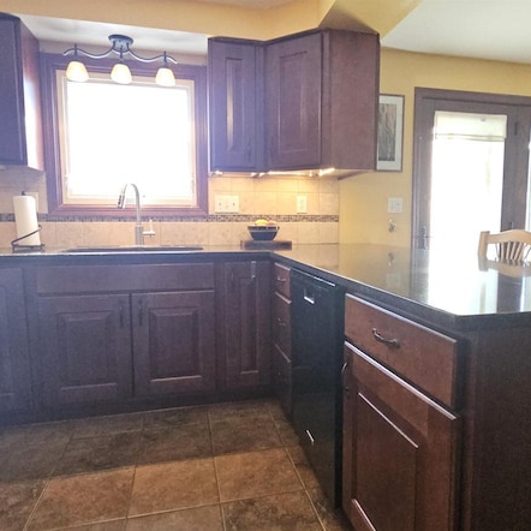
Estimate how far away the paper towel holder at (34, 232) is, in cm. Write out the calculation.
Edge pixels: (10, 245), (44, 245)
True size ~ 18.2 cm
Size in the image = 44 - 10 = 34 px
Focal length ~ 460 px
Depth = focal length * true size / size in the image = 460 * 18.2 / 34 = 246.2 cm
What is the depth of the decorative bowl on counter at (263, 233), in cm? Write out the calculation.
Edge pixels: (247, 228), (279, 229)
True size ~ 19.5 cm
Size in the image = sqrt((279 - 247)**2 + (229 - 228)**2) = 32 px
Depth = focal length * true size / size in the image = 460 * 19.5 / 32 = 280.3 cm
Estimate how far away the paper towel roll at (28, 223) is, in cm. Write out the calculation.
Edge pixels: (25, 194), (29, 246)
True size ~ 28.4 cm
Size in the image = sqrt((29 - 25)**2 + (246 - 194)**2) = 52 px
Depth = focal length * true size / size in the image = 460 * 28.4 / 52 = 251.2 cm
